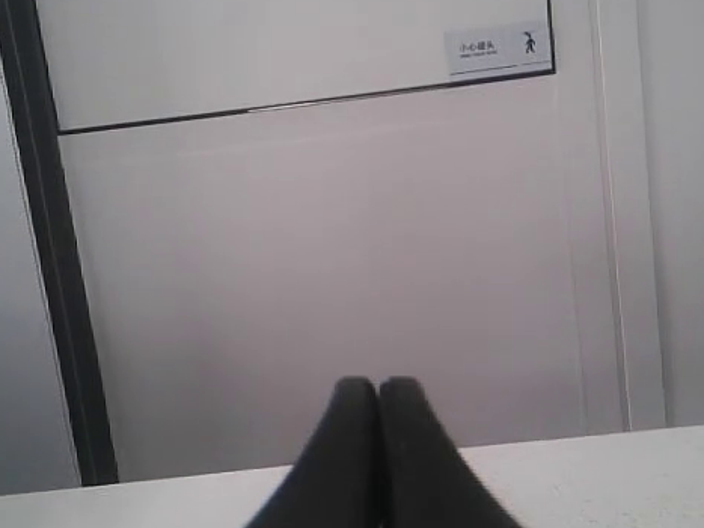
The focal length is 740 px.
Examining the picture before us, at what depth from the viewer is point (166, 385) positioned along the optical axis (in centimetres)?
117.2

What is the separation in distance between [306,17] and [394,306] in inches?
17.81

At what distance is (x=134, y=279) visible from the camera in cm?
114.9

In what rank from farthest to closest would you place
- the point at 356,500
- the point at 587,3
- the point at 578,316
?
1. the point at 578,316
2. the point at 587,3
3. the point at 356,500

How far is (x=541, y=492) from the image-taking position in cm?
63.7

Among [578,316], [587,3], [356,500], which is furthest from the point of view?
[578,316]

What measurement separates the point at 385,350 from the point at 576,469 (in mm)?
515

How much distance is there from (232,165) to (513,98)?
0.431 meters

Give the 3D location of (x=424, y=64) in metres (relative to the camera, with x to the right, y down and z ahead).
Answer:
(0.107, -0.295, 1.083)

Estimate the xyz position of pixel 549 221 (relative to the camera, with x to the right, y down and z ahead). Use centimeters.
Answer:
(30.0, -6.5, 112.0)

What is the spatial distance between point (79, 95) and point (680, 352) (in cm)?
98.9

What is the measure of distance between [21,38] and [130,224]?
0.989ft

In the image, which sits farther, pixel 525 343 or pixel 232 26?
pixel 525 343

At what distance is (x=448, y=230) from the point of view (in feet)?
3.697

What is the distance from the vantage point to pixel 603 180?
110.5 centimetres

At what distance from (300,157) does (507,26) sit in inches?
14.13

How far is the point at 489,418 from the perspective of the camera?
117.7 cm

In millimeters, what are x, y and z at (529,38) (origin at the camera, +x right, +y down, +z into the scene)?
(260, -329, 1070)

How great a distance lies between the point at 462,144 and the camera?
3.623ft

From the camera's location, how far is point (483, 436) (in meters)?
1.182

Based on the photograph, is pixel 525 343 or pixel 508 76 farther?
pixel 525 343

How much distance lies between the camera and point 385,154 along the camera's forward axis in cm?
111.0
